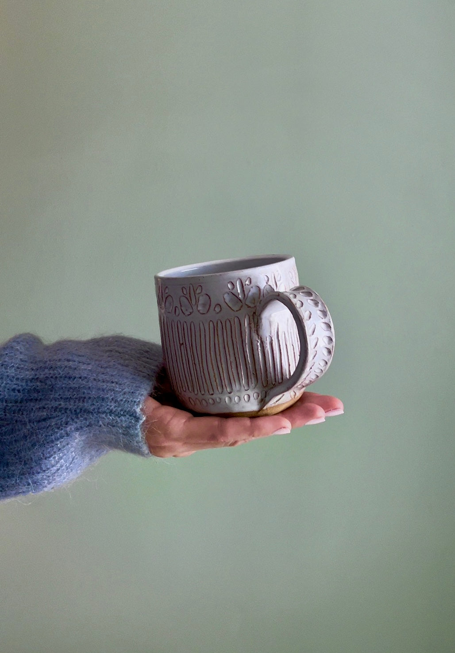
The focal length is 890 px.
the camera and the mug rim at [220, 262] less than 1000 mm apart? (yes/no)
yes

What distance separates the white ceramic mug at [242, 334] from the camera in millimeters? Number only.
556

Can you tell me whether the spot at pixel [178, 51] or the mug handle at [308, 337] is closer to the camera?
mug handle at [308, 337]

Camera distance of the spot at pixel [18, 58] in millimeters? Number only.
822

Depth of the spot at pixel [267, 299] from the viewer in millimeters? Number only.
548

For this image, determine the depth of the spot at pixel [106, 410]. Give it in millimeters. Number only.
597

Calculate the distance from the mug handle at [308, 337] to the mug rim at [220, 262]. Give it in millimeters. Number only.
116

